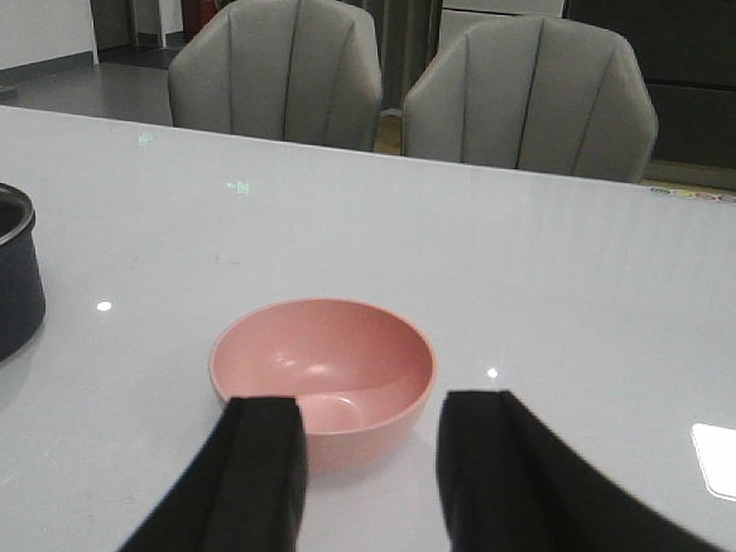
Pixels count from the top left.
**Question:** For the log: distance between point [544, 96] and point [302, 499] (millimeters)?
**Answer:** Just about 1286 mm.

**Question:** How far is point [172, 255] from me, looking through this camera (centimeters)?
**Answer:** I'd estimate 59.7 cm.

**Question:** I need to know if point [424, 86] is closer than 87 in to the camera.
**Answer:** yep

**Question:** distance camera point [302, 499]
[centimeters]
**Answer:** Maybe 11.4 cm.

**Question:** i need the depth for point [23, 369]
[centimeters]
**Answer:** It's about 43.4 cm away.

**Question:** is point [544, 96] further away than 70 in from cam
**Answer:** nope

